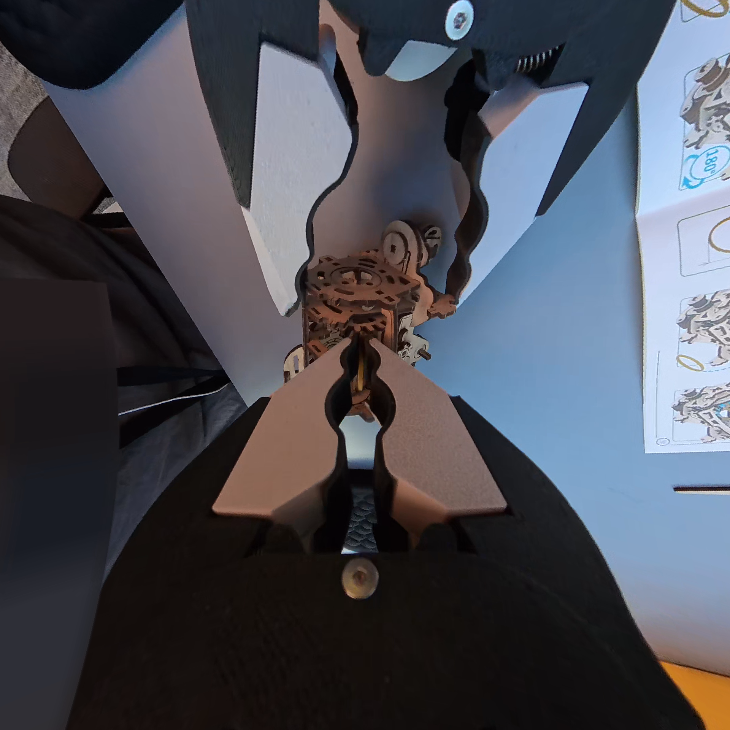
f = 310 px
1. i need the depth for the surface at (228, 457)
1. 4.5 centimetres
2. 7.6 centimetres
2. 7.6 centimetres
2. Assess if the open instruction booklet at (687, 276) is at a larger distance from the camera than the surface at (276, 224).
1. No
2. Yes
2. Yes
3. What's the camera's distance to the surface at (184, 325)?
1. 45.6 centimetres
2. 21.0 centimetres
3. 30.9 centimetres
3. 30.9 centimetres
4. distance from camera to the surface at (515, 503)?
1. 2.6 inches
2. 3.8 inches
1. 2.6 inches
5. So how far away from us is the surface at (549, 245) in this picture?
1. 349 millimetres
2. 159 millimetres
2. 159 millimetres
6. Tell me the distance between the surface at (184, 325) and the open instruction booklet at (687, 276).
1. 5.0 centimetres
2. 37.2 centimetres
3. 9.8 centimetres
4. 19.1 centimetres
2. 37.2 centimetres
